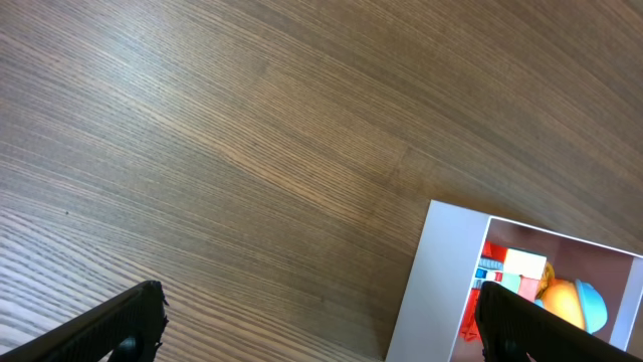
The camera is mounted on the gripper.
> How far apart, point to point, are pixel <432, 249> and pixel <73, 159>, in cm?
34.2 centimetres.
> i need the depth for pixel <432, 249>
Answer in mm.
332 millimetres.
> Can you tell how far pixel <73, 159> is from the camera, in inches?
10.9 inches.
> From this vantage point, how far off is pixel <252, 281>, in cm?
31.9 centimetres.
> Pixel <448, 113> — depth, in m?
0.348 metres.
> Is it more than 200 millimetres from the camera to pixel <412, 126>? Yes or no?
Yes.
